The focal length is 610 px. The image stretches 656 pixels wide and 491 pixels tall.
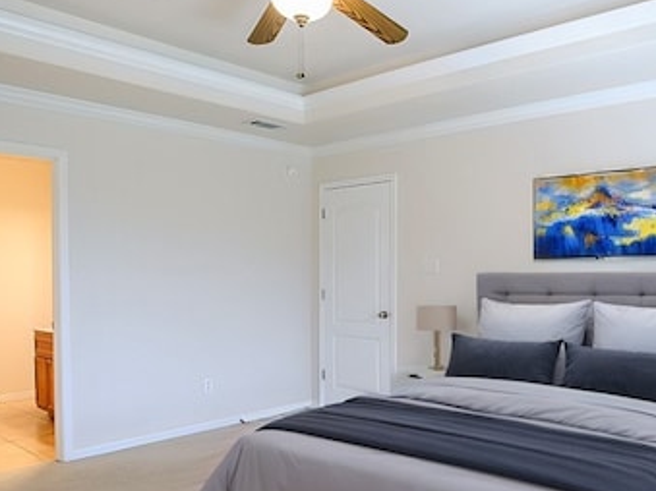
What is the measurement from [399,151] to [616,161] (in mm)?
1848

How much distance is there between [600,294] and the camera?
11.9 feet

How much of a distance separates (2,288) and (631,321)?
6.13 meters

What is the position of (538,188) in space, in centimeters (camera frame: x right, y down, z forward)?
(147, -40, 409)

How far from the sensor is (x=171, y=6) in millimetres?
3464

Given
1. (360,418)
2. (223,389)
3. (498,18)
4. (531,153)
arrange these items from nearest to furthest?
(360,418), (498,18), (531,153), (223,389)

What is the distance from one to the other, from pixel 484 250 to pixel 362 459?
8.21 feet

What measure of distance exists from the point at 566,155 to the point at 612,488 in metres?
2.71

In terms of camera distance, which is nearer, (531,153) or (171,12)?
(171,12)

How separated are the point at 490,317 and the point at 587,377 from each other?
3.15ft

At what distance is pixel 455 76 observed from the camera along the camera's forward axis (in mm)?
3866

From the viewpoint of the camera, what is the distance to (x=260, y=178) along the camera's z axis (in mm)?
5512

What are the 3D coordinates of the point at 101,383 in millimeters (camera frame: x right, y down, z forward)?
(-1572, 998, 4568)

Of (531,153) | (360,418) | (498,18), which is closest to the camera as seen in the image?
(360,418)

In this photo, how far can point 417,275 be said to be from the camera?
4909mm

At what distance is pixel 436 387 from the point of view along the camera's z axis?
3.24 metres

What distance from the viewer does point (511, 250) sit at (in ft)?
14.0

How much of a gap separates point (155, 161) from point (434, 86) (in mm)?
2220

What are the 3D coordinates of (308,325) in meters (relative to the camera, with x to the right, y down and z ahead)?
(-0.16, 0.77, 5.81)

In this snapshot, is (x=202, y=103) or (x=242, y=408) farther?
(x=242, y=408)

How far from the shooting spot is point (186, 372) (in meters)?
5.00

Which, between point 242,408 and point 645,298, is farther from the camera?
point 242,408

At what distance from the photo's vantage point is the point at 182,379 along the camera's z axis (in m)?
4.97
